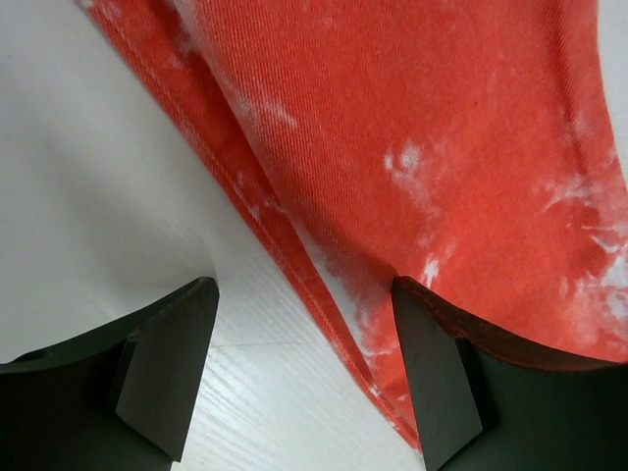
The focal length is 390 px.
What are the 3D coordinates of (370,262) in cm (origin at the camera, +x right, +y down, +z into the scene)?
(2.2, 0.9, 16.0)

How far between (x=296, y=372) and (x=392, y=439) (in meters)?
0.080

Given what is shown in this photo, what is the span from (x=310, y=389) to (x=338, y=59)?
0.470ft

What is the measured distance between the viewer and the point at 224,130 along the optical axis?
0.426 ft

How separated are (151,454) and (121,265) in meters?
0.071

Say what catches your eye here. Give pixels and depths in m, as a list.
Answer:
- trousers (442,147): 0.153 m

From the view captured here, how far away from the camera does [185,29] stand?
0.116 m

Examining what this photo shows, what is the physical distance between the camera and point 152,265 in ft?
0.467

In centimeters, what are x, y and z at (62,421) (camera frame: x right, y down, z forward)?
(-4.1, 2.9, 6.1)

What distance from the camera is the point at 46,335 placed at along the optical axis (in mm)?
140

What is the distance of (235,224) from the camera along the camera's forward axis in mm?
146

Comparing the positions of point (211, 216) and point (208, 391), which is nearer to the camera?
point (211, 216)

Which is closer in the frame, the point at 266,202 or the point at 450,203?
the point at 266,202

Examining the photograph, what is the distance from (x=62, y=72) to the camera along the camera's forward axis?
115 mm

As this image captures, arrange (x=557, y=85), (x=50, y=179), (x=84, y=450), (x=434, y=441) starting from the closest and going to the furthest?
(x=84, y=450), (x=434, y=441), (x=50, y=179), (x=557, y=85)

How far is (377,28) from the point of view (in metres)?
0.131

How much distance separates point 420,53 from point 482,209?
72mm

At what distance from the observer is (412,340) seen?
0.119 meters
